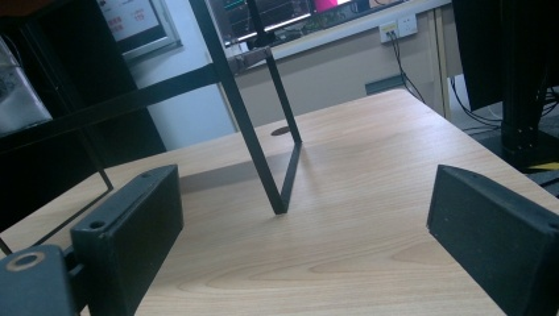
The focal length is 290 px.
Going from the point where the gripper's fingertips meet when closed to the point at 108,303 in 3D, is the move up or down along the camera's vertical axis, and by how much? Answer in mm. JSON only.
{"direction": "down", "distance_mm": 24}

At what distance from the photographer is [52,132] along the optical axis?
0.249 meters

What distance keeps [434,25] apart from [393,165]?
4.992ft

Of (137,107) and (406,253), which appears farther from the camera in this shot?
(137,107)

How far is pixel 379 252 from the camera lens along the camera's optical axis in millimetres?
168

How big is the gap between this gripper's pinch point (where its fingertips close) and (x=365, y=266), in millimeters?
84

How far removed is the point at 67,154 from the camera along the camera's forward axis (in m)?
1.653

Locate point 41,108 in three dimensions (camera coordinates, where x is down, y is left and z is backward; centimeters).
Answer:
(-5.2, 25.1, -30.1)

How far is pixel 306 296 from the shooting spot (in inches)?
6.10

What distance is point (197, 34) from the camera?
5.350 feet

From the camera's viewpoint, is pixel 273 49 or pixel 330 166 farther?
pixel 273 49

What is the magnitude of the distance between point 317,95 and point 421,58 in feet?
1.898

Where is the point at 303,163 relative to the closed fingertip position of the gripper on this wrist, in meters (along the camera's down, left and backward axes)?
(0.001, -0.019, -0.215)

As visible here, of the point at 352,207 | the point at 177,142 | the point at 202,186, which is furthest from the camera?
the point at 177,142

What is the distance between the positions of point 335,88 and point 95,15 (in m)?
1.322

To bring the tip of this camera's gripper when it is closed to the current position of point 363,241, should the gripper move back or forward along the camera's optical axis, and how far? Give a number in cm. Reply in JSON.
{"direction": "forward", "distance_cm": 6.9}

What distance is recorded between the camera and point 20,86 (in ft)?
0.953

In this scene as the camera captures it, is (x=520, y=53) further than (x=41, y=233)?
Yes

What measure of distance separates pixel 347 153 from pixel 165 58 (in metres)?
1.687

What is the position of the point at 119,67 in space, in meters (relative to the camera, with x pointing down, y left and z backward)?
(-0.496, 0.880, -1.569)

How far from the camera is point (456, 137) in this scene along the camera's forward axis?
0.269m

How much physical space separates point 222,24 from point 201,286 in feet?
6.621

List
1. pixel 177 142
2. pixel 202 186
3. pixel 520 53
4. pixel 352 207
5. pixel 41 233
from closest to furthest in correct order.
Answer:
pixel 352 207
pixel 202 186
pixel 41 233
pixel 520 53
pixel 177 142

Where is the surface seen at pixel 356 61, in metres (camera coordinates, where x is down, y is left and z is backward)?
(-0.529, -0.424, -1.566)

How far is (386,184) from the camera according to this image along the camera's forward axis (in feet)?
0.761

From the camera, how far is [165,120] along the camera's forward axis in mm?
1866

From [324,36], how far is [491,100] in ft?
2.757
